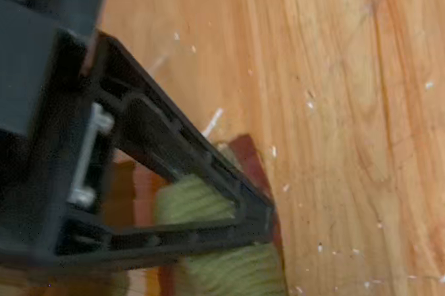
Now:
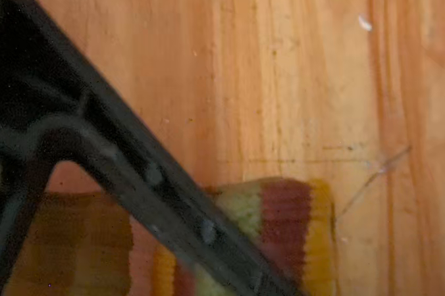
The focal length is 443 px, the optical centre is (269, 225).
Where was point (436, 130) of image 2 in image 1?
out of view
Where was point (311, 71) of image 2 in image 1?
out of view
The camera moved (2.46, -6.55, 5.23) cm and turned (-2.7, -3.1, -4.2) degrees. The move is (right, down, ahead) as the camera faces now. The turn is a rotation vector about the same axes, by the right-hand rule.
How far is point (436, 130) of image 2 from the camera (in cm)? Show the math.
Same point in image 1: out of view, so can't triangulate
Depth by eye ≈ 9.8 cm
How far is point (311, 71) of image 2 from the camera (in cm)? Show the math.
Same point in image 1: out of view, so can't triangulate
Depth by eye ≈ 11.7 cm
